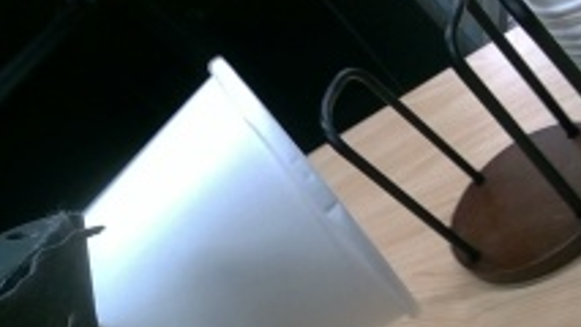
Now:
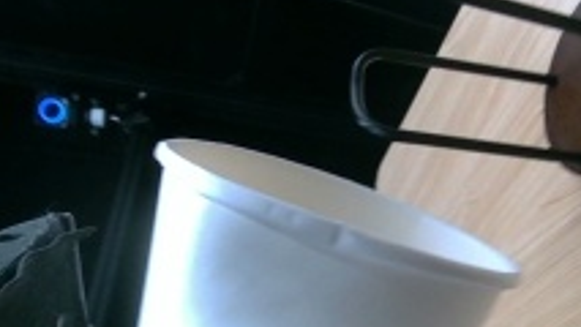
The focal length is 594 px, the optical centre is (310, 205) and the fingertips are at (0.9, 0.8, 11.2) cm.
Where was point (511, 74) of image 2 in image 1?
[450, 154]
